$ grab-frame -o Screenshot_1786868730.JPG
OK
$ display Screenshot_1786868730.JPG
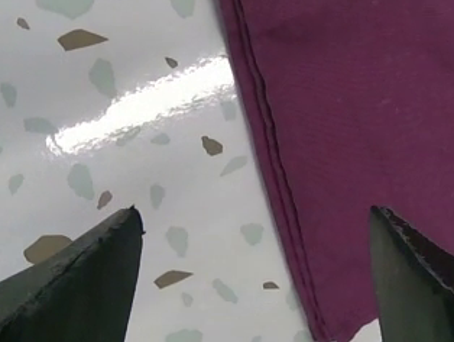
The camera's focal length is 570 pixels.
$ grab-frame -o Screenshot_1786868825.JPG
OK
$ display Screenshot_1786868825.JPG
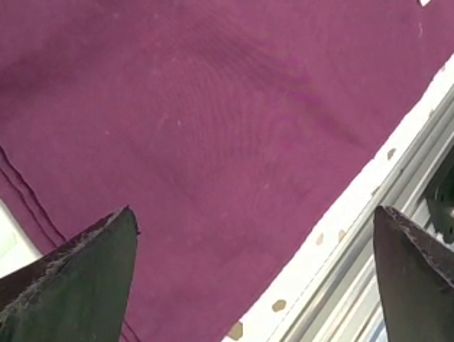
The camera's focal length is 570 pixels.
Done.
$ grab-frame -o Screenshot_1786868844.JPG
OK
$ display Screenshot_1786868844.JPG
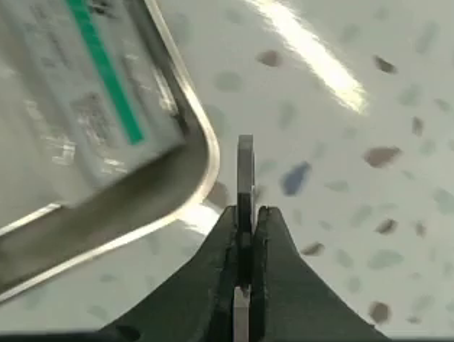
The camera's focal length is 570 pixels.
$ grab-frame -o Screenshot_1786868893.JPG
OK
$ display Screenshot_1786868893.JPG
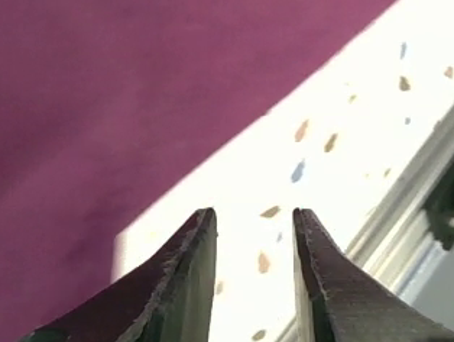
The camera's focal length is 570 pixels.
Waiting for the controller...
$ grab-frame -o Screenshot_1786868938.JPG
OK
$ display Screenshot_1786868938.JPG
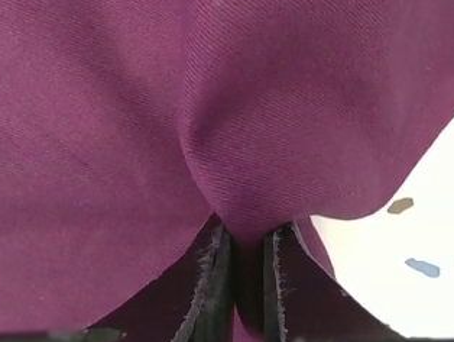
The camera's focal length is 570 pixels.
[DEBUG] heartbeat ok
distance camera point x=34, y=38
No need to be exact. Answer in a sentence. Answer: It's roughly 17 centimeters from the lens.
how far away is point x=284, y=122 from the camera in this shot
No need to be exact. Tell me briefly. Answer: About 13 centimeters.
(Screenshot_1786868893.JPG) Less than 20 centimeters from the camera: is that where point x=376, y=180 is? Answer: no
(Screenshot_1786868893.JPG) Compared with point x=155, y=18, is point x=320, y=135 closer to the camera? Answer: no
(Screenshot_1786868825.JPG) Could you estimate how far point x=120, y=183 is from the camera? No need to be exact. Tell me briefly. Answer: 26 centimeters.
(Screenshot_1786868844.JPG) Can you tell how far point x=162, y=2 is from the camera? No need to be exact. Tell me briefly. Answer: 25 centimeters.
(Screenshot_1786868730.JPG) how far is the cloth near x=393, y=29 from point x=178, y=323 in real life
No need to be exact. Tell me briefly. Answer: Straight line: 18 centimeters.
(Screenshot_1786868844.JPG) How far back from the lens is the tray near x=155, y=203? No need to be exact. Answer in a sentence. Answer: The camera is 25 centimeters from the tray near x=155, y=203.
